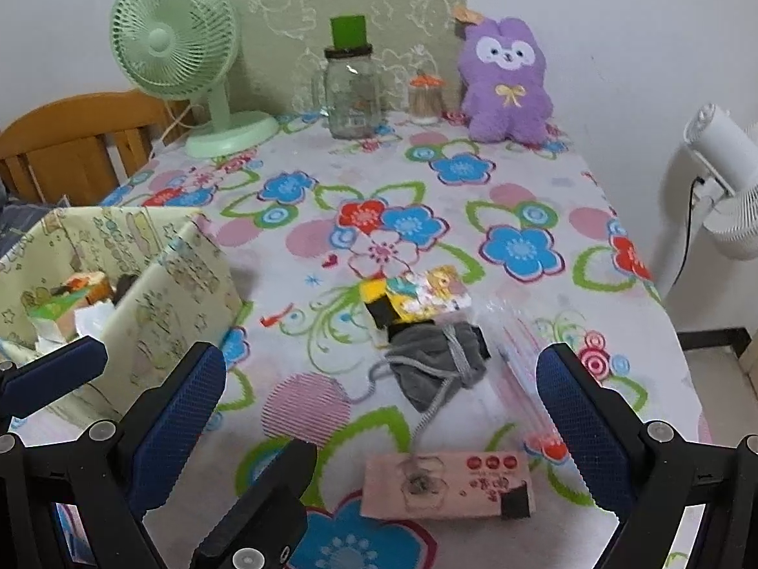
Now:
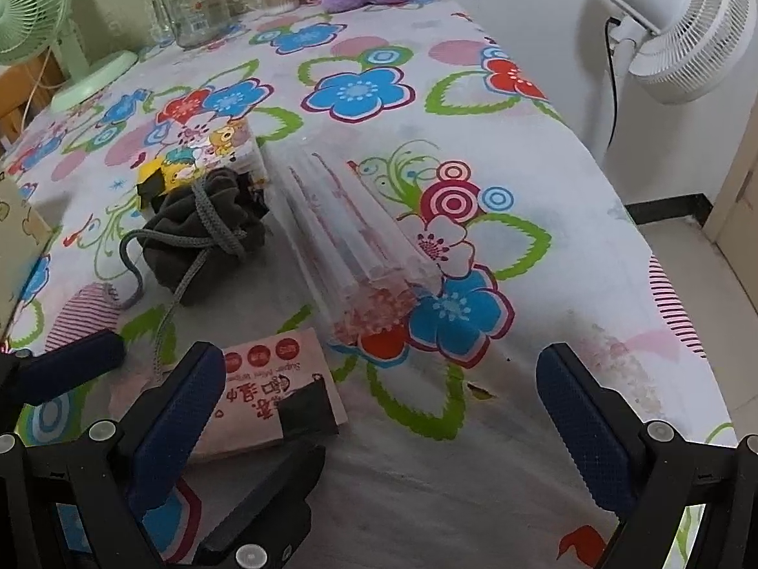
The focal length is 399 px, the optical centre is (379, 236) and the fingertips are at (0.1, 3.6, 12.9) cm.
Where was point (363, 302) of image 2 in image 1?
[552, 428]
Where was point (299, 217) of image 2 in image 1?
[510, 365]
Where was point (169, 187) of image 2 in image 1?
[404, 317]
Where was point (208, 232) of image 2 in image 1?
[458, 370]
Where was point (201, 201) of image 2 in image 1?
[455, 347]
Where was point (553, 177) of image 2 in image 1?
[653, 353]
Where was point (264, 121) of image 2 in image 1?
[450, 260]
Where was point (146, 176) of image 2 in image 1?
[372, 297]
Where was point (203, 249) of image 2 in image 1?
[448, 378]
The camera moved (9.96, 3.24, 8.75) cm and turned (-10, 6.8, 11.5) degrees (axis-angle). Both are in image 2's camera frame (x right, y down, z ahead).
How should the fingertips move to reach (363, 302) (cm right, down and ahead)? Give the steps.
Same point in image 1: (552, 428)
Lens distortion: too large to triangulate
Estimated depth ≈ 13.7 cm
Right of the camera = (x - centre x) × depth / focal length = (363 - 379) × 13.7 / 399 = -0.5 cm
Down from the camera = (y - centre y) × depth / focal length = (302 - 236) × 13.7 / 399 = 2.3 cm
Offset = (right, down, depth) - fingertips = (-0.5, 2.3, 13.7) - (0.1, 3.6, 12.9) = (-0.6, -1.3, 0.8) cm
Between the fingers? maybe
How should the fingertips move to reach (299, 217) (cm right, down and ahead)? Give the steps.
Same point in image 1: (510, 365)
Lens distortion: too large to triangulate
Estimated depth ≈ 16.2 cm
Right of the camera = (x - centre x) × depth / focal length = (299 - 379) × 16.2 / 399 = -3.2 cm
Down from the camera = (y - centre y) × depth / focal length = (217 - 236) × 16.2 / 399 = -0.8 cm
Offset = (right, down, depth) - fingertips = (-3.2, -0.8, 16.2) - (0.1, 3.6, 12.9) = (-3.3, -4.4, 3.3) cm
Between the fingers? no
